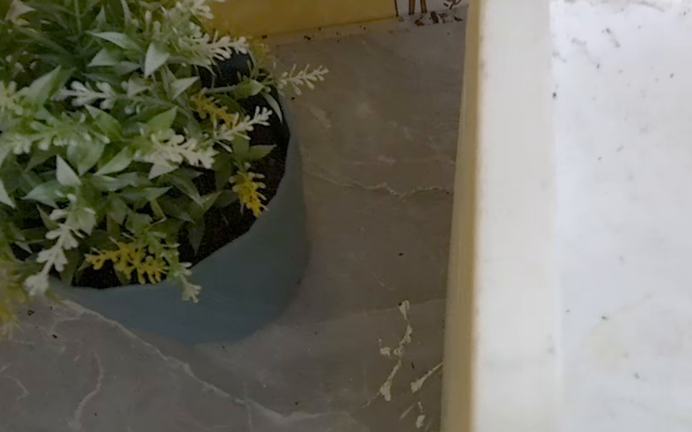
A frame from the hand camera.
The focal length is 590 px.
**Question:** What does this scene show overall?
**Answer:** A leafy plant with small white and yellow sprigs sits in a blue-grey pot on a grey, veined surface. To the right is a large pale object with a yellowish edge and small dark specks. Part of something yellow is visible along the top.

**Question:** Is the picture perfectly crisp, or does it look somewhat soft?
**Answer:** Somewhat soft

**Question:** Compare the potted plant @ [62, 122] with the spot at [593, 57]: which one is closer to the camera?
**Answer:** The spot at [593, 57]

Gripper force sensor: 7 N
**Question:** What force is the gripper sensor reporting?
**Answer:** 7 N

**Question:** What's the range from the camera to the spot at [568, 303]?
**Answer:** Approximately 11.5 cm

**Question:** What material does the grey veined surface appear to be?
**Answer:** Marble or a marble-look material

